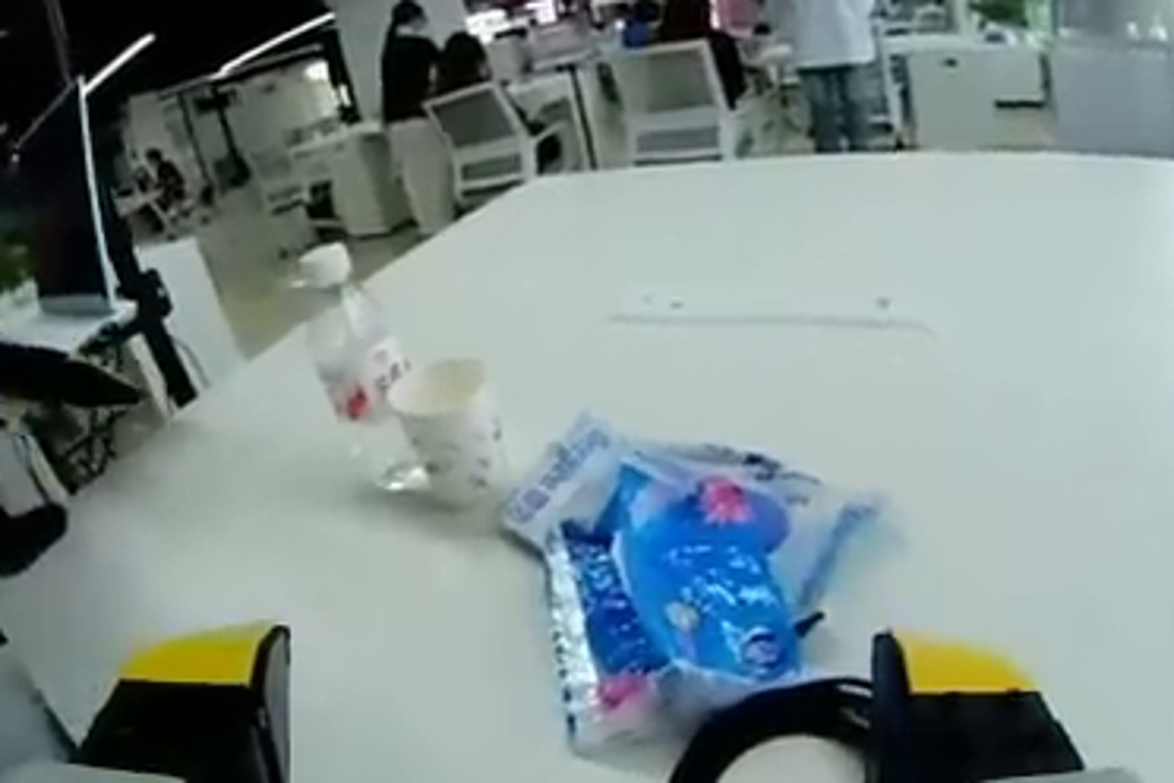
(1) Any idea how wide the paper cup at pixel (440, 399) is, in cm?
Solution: 5.8 cm
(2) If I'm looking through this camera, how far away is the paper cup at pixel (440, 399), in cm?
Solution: 42.3 cm
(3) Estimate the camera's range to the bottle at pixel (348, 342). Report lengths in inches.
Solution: 16.3 in
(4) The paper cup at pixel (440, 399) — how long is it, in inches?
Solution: 3.9 in
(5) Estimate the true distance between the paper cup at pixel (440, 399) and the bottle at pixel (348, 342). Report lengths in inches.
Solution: 2.8 in
